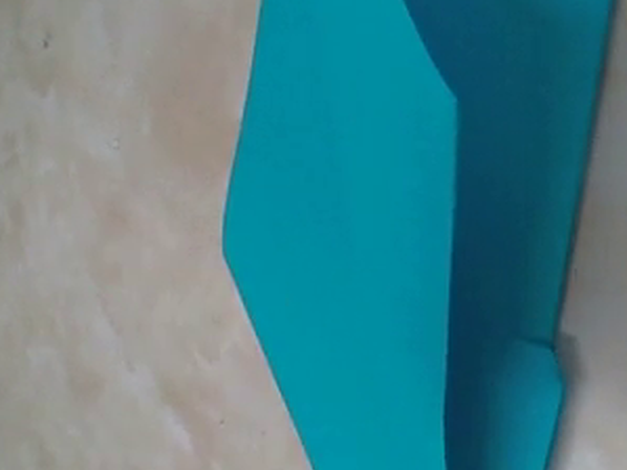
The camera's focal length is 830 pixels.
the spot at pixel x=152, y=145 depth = 10 in
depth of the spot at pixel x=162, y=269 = 9 in
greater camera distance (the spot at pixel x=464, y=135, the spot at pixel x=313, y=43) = the spot at pixel x=313, y=43
